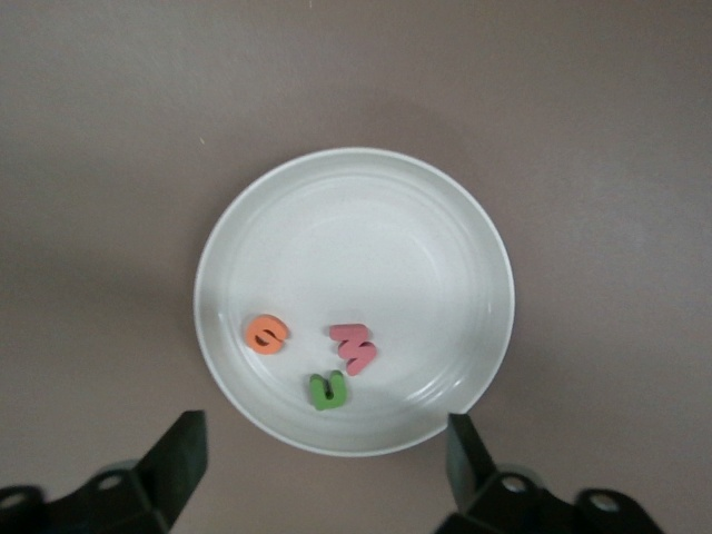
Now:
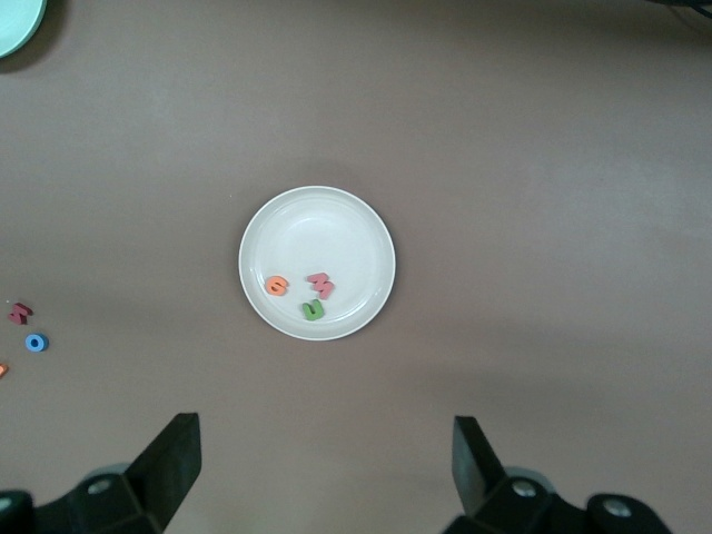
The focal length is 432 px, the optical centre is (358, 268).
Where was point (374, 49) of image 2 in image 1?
out of view
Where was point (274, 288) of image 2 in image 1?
[260, 340]
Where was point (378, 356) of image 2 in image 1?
[433, 484]
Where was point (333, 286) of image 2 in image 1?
[376, 353]
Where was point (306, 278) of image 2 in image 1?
[326, 330]
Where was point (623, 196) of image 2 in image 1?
out of view
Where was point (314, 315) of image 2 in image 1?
[330, 400]
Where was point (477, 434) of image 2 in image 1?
on the gripper
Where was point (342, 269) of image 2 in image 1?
[399, 323]
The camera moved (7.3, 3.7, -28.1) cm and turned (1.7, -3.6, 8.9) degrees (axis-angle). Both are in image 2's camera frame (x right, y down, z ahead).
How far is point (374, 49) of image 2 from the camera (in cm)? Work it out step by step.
Same point in image 1: out of view, so can't triangulate
Depth by eye: about 53.4 cm
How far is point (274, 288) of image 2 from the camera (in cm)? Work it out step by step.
Same point in image 1: (260, 340)
Lens distortion: small
With the camera's turn undone = (260, 340) rotated by (-1.7, 3.6, -8.9) degrees = (301, 364)
Shift in y = 364 - 288 = 76 px
Pixels from centre = 364 - 268 = 96 px
Depth = (focal length * move down - pixels from centre * move ahead) / shift = (432 * 3.7 - 96 * (-28.1)) / 76 = (1598.4 - (-2697.6)) / 76 = 4296 / 76 = 56.5 cm
